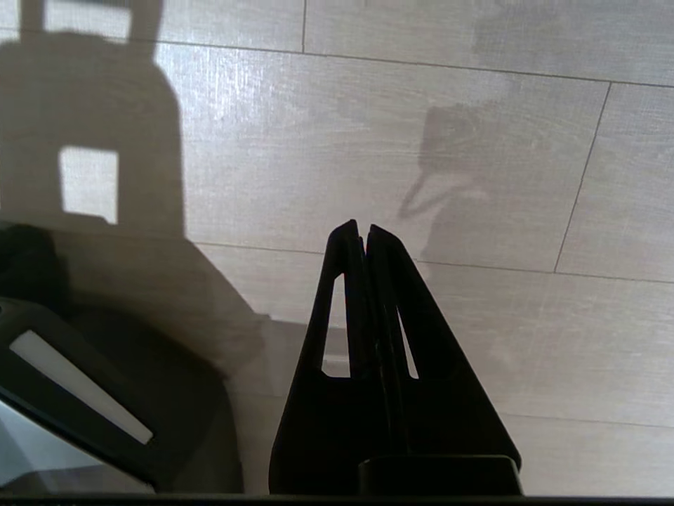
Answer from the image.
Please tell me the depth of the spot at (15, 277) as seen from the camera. 402 mm
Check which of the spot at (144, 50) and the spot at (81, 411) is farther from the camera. The spot at (144, 50)
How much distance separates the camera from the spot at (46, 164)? 451 mm
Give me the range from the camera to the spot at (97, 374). 319 mm
